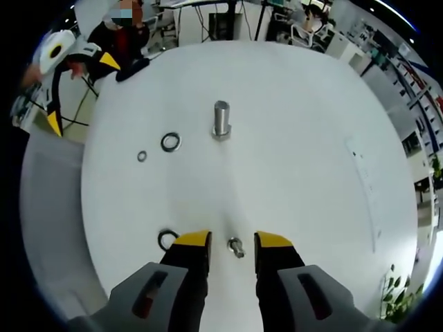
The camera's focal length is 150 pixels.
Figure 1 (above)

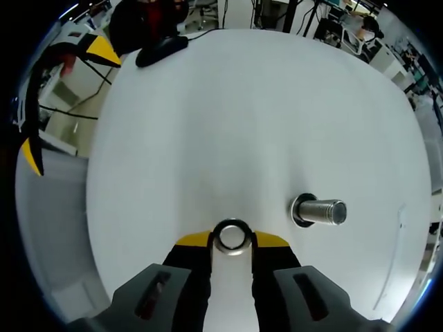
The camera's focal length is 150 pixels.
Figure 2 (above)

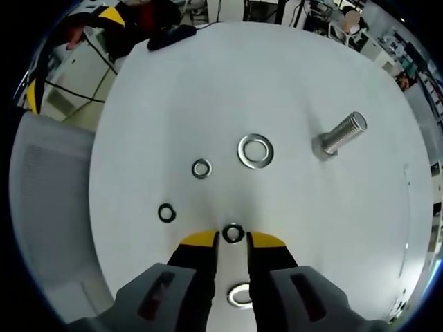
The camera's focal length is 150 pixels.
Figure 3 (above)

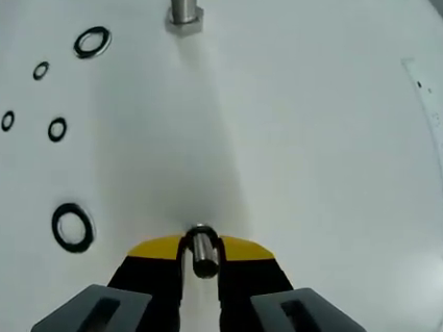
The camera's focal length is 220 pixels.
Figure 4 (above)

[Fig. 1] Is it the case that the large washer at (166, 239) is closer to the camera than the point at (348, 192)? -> yes
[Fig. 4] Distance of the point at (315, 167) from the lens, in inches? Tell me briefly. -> 5.9 inches, roughly.
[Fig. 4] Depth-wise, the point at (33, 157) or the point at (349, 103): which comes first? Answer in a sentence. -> The nearer one is the point at (33, 157).
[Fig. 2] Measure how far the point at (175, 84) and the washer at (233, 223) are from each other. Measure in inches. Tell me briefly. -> Approximately 7.8 inches.
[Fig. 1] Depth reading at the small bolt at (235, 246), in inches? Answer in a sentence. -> The depth is 6.8 inches.
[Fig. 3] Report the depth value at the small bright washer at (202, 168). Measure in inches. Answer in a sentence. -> That's 5.4 inches.
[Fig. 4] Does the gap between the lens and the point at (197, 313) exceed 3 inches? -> yes
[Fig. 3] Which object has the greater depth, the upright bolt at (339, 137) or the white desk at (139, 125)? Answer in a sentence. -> The white desk is deeper.
